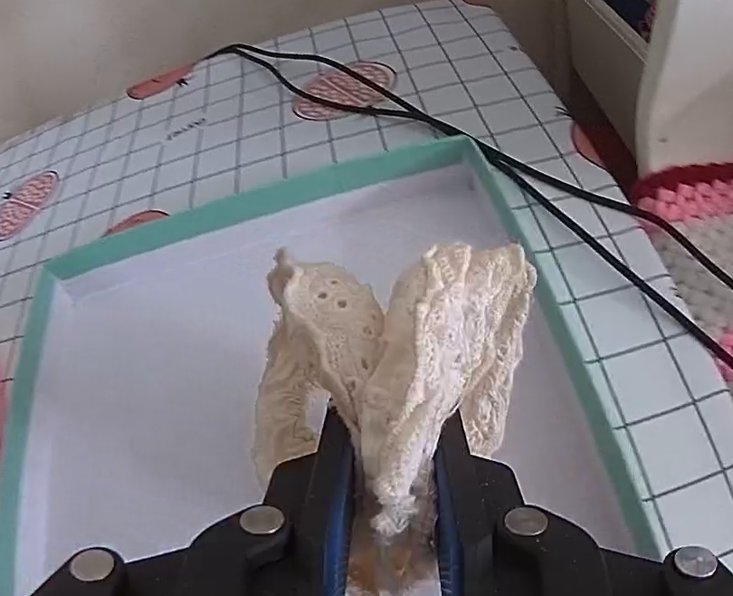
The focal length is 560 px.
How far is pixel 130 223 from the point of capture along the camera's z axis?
1.042 feet

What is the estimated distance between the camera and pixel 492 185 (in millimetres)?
231

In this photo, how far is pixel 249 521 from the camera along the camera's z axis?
8.0 centimetres

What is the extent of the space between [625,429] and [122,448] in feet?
0.669

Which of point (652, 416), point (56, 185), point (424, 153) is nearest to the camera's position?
point (652, 416)

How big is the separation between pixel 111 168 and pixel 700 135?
37.0 centimetres

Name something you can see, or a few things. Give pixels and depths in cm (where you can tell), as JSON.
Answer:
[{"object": "black cable", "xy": [557, 209]}, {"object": "cream lace cloth", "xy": [404, 344]}, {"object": "tray", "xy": [240, 216], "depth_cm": 26.5}]

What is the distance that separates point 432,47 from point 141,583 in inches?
14.70

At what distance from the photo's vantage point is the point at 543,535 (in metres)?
0.076

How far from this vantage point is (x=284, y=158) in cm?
31.9

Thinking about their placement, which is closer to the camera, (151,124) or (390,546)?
(390,546)

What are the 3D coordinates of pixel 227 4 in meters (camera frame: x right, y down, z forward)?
(-0.129, -0.264, 0.446)

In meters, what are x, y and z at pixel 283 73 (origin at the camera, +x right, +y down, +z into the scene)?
(-0.062, -0.163, 0.382)

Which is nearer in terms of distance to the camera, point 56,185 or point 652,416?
point 652,416

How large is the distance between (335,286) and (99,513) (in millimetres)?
163

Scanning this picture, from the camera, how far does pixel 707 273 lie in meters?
0.213

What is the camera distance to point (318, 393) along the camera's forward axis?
115 millimetres

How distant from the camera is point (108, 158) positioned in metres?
0.372
